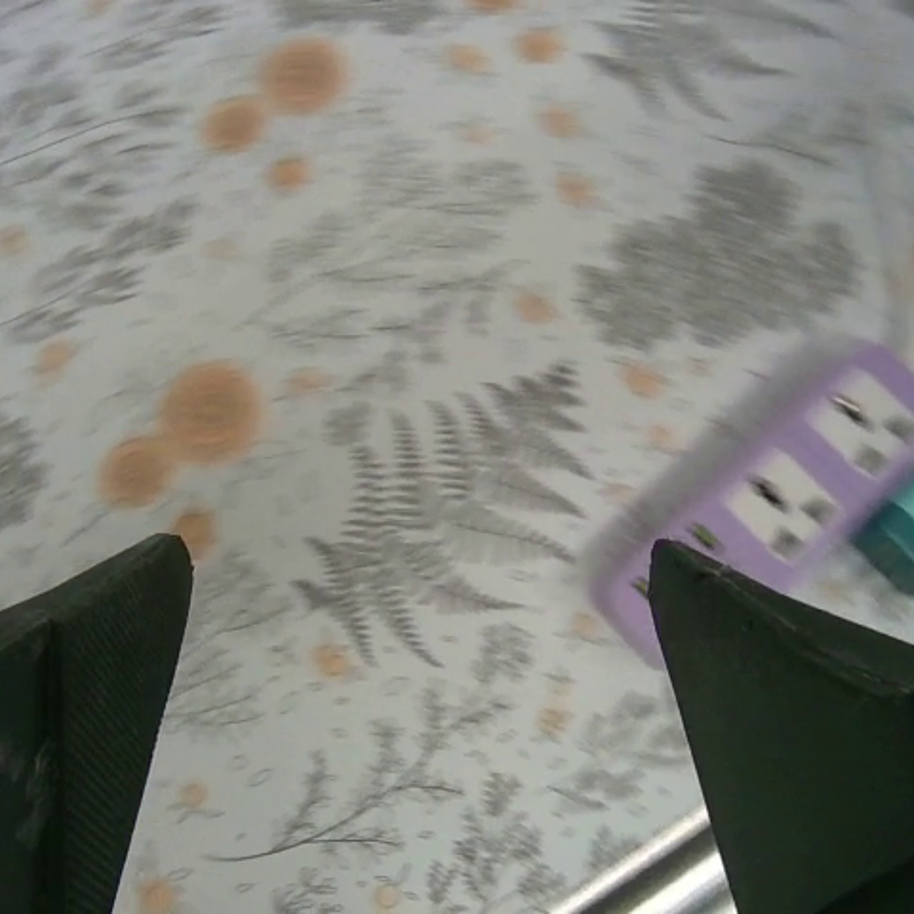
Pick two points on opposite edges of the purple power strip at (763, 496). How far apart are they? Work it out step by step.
True span ≈ 5.0 cm
Endpoints: (733, 462), (820, 559)
Span in the image = √((820 − 733)² + (559 − 462)²) = 130 px
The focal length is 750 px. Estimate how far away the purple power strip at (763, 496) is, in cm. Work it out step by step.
Depth = focal length × true span ÷ span in the image = 750 × 5.0 ÷ 130 = 28.8 cm
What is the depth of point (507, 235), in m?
0.35
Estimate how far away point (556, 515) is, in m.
0.33
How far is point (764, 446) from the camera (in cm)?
29.9
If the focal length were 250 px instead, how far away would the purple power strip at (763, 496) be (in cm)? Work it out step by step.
Depth = focal length × true span ÷ span in the image = 250 × 5.0 ÷ 130 = 9.6 cm
